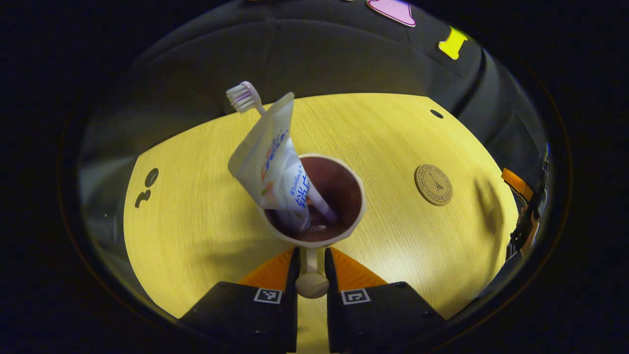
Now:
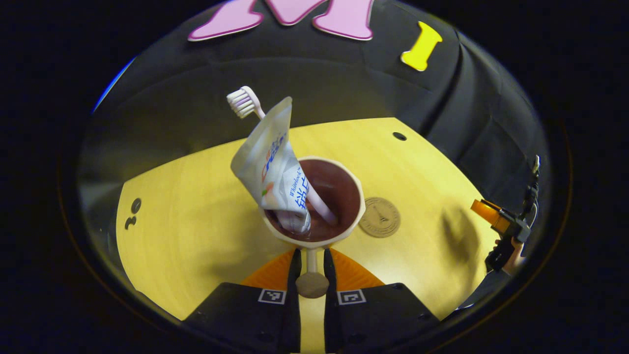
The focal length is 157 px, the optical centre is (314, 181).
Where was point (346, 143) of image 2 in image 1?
[392, 114]
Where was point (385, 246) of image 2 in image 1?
[441, 214]
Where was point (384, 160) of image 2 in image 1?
[428, 133]
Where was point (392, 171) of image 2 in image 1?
[437, 144]
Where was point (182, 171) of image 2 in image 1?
[213, 135]
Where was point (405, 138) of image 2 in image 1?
[441, 117]
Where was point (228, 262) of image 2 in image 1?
hidden
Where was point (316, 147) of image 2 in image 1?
[365, 114]
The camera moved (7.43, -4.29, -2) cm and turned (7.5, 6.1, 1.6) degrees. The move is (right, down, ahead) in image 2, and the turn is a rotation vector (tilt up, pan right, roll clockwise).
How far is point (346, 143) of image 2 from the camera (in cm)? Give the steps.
In image 1: (392, 114)
Lens distortion: too large to triangulate
Estimated depth ≈ 40.2 cm
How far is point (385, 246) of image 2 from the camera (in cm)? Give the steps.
In image 1: (441, 214)
Lens distortion: too large to triangulate
Estimated depth ≈ 23.2 cm
